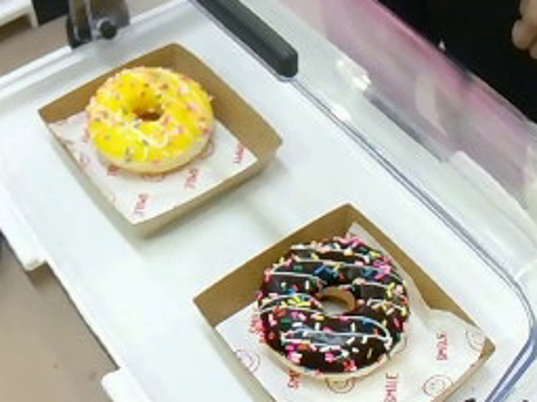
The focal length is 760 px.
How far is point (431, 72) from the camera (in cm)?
37.6
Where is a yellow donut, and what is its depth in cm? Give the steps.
Location: (149, 118)
Edges: (89, 120), (212, 120)
Apparent span = 212 − 89 = 123 px
Actual span ≈ 8.9 cm
Depth = focal length × actual span ÷ apparent span = 760 × 8.9 ÷ 123 = 55.0 cm
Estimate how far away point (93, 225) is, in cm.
52.2
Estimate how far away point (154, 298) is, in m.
0.485
